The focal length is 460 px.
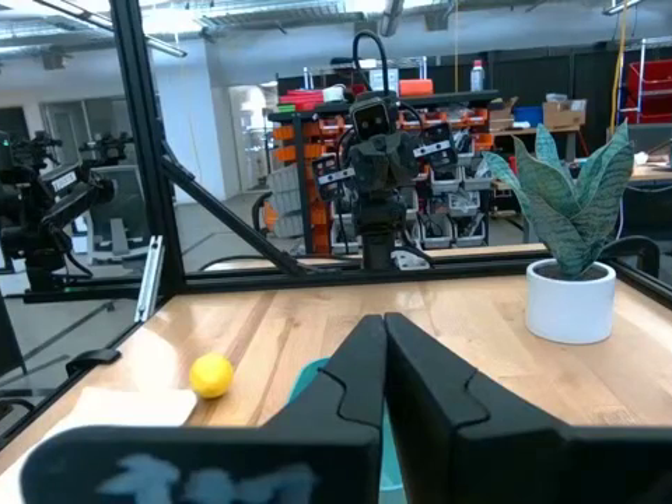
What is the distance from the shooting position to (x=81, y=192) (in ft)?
3.025

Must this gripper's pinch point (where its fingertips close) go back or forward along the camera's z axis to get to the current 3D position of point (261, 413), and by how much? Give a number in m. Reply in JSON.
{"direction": "forward", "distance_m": 0.319}

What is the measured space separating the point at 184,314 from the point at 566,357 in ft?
1.737

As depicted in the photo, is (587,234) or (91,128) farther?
(91,128)

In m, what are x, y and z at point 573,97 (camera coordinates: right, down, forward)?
(2.297, -1.498, 4.364)

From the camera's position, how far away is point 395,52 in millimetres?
4720

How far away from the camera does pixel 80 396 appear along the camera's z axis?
0.449m

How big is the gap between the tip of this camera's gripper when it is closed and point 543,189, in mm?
428

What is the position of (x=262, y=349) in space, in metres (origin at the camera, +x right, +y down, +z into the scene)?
(-0.091, 0.120, 0.560)

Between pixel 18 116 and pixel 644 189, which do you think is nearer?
pixel 644 189

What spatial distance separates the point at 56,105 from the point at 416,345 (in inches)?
231.42

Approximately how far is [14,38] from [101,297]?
541.8 centimetres

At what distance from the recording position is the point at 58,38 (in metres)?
4.776

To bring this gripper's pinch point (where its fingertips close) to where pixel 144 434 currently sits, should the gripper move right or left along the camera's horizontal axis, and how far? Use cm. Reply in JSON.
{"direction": "left", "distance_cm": 2.5}

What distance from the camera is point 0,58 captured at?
4.763 metres

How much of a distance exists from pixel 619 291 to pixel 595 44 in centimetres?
478.6

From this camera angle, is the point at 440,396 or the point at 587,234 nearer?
the point at 440,396

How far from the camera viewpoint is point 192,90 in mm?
5145

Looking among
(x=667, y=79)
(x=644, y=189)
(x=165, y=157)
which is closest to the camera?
(x=165, y=157)

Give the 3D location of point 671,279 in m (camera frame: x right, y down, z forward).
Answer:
(2.065, 0.168, 2.764)

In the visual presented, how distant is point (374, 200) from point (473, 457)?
2.218 ft

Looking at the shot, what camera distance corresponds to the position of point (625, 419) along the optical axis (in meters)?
0.376

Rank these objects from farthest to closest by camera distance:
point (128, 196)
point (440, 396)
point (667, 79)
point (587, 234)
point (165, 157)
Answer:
point (667, 79) → point (128, 196) → point (165, 157) → point (587, 234) → point (440, 396)

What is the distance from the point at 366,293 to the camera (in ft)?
2.371

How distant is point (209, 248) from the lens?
153.95 inches

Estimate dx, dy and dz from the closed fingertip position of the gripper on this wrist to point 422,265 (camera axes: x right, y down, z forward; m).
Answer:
(0.135, 0.004, 0.662)

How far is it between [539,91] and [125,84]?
454.4 cm
